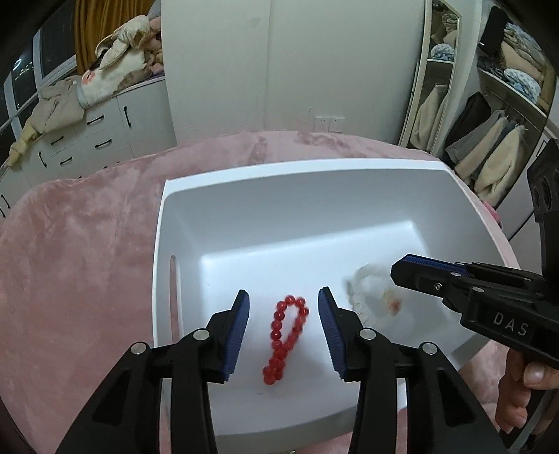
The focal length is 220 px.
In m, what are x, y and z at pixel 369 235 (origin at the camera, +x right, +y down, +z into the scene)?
(0.106, -0.006, 0.244)

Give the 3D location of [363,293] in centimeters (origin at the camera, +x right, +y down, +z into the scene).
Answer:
(8.5, 5.4, 20.6)

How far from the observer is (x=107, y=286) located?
0.580 feet

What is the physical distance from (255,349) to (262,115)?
869 mm

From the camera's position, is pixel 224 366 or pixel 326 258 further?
pixel 326 258

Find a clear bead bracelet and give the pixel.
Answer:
(365, 297)

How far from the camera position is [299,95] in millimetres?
825

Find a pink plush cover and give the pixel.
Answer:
(87, 244)

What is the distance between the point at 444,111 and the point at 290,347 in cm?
178.5

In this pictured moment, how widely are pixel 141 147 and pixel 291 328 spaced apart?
1.307 m

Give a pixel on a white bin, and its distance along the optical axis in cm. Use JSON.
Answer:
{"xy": [279, 181], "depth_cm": 15.7}

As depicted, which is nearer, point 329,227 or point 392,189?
point 392,189

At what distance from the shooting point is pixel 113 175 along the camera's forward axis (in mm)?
289

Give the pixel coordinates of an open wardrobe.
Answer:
(489,139)

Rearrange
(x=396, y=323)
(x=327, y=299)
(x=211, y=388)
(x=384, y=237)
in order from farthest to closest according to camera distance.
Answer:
(x=384, y=237)
(x=396, y=323)
(x=211, y=388)
(x=327, y=299)

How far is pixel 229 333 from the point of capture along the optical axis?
0.267 feet

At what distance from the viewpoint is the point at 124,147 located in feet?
3.047

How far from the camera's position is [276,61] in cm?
65.7

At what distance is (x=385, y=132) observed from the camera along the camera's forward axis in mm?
1078

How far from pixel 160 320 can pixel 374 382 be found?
106mm

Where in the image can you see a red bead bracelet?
(284, 338)

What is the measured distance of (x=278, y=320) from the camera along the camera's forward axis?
188 mm
